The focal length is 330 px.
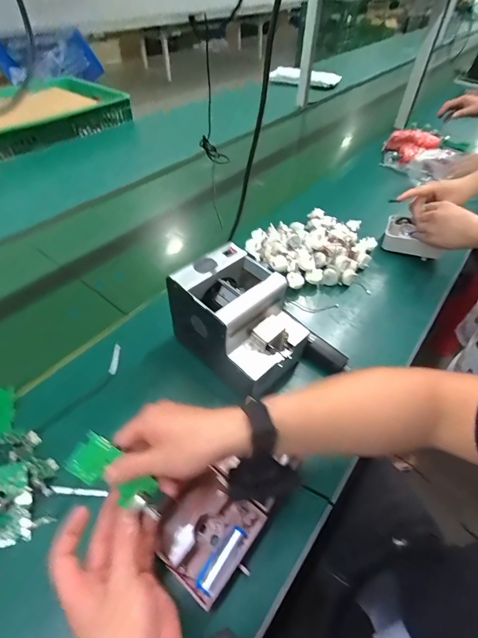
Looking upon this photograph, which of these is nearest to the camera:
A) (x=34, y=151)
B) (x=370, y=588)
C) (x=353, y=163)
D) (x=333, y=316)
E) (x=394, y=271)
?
(x=370, y=588)

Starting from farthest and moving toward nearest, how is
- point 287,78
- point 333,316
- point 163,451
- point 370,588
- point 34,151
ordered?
point 287,78
point 34,151
point 333,316
point 370,588
point 163,451

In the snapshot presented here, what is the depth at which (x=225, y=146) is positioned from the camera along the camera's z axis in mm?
1133

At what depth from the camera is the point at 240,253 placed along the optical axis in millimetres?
500

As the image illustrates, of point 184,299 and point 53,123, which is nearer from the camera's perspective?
point 184,299

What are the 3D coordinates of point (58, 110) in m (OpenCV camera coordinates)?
(-0.805, -0.927, 1.451)

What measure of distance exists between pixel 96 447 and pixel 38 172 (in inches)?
45.81

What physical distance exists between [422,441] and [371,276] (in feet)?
1.493

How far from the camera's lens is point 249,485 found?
0.324m

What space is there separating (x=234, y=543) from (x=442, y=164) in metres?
1.093

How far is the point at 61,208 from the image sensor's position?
122.6 cm

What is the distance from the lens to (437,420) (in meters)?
0.327

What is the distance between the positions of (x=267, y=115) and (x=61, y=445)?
2.283m

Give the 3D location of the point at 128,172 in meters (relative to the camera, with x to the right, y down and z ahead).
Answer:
(-0.466, -0.619, 1.377)

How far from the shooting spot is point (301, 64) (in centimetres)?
138.2

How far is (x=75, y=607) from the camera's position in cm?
25.7

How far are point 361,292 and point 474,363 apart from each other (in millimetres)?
290

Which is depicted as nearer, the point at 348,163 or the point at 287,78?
the point at 348,163

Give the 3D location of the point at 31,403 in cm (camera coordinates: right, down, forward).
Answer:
(-30.9, 12.5, 48.5)

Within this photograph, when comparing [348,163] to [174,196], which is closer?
[174,196]

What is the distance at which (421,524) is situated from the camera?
0.533 meters

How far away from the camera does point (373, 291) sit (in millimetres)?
677

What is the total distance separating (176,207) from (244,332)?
2.950ft
